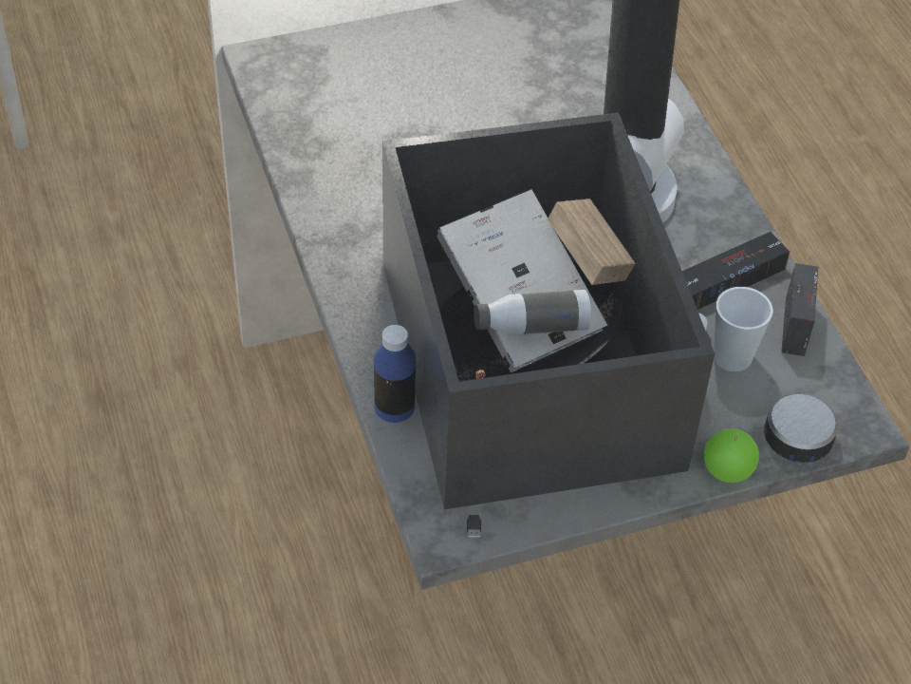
camera depth of the box at pixel (735,268): 225 cm
depth to the bottle at pixel (536,313): 202 cm
the book at pixel (515,265) distance from lens: 209 cm
the box at pixel (735,268) ↔ the can at pixel (801,427) distance: 26 cm
the can at pixel (801,427) depth (from camera): 208 cm
estimated 3D distance, the bottle at pixel (536,313) to the point at (564,428): 15 cm
distance camera to the point at (640,304): 214 cm
the point at (841,23) camera depth: 372 cm
